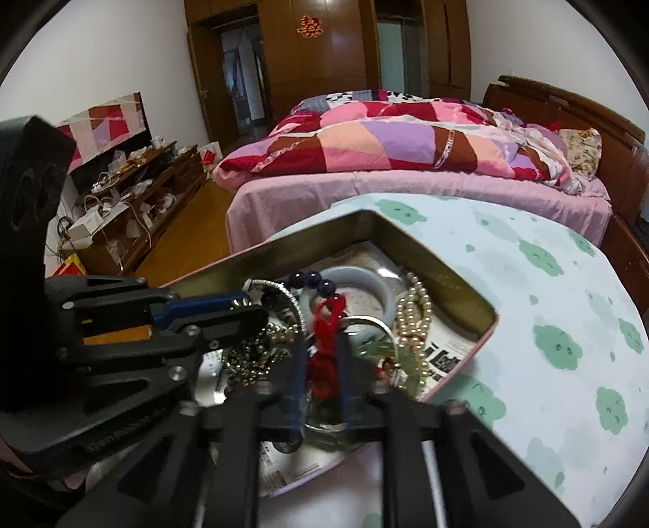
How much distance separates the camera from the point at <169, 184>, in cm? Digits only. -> 166.7
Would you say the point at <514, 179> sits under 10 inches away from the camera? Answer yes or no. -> No
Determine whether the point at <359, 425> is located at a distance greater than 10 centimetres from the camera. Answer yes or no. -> No
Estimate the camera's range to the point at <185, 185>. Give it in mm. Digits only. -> 1807
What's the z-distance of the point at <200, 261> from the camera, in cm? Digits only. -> 127.4
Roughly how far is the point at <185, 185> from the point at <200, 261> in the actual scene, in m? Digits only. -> 0.989
